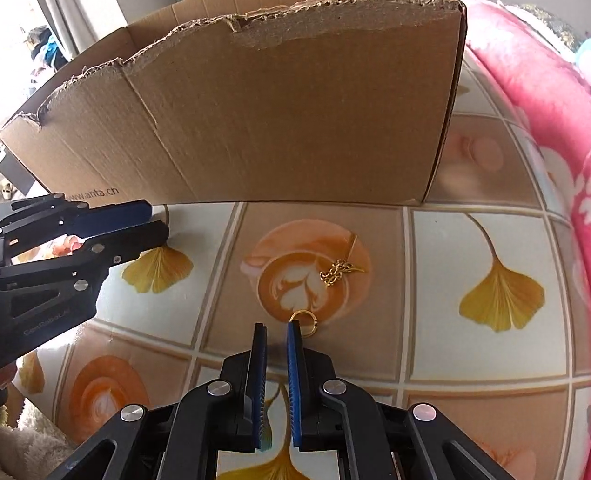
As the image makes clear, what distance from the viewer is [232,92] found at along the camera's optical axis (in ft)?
0.343

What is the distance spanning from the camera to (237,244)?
0.155 metres

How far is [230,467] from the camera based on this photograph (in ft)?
0.299

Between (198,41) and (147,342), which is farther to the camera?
(147,342)

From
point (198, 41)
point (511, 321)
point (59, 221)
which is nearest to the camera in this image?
point (198, 41)

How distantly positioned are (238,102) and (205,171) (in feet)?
0.173

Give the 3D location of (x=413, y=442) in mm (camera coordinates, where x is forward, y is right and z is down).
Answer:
(55, 31, 50)

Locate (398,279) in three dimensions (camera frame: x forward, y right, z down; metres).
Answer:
(0.130, 0.049, 0.018)

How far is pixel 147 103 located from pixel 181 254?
8.7 centimetres

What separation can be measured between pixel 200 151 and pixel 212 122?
0.072ft

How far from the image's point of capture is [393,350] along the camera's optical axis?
0.367ft

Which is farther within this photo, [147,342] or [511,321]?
[147,342]

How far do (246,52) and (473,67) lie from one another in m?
0.293

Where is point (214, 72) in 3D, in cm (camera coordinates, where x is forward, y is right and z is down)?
(9.6, -3.1, -6.7)

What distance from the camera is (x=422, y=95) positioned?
0.093m

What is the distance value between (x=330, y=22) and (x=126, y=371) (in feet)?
0.594

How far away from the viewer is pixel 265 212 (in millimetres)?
164

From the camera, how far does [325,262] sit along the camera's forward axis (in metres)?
0.141

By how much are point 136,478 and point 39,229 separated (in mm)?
152

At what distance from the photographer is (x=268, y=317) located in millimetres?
129

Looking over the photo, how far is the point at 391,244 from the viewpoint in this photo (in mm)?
140

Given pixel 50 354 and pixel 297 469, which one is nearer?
pixel 297 469

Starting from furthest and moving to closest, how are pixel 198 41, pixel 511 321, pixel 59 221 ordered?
pixel 59 221, pixel 511 321, pixel 198 41
